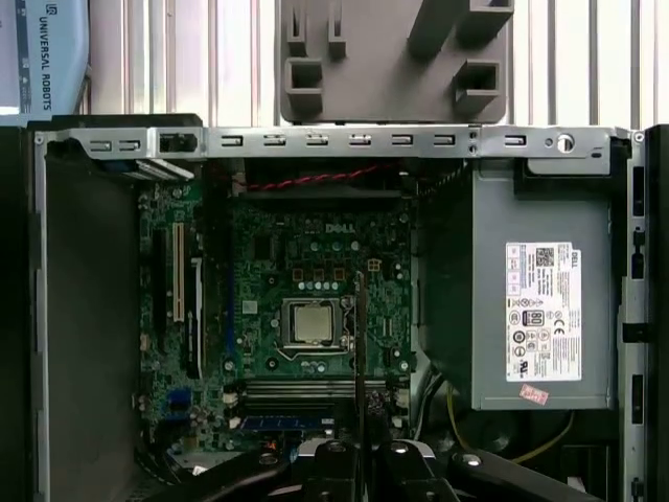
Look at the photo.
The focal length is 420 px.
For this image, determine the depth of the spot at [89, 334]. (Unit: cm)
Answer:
29.1 cm
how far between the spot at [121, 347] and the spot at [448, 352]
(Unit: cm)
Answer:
25.9 cm
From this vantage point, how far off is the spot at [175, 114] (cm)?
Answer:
24.9 cm
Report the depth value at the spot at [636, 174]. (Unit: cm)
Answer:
21.9 cm
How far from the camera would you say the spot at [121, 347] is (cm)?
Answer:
33.9 cm
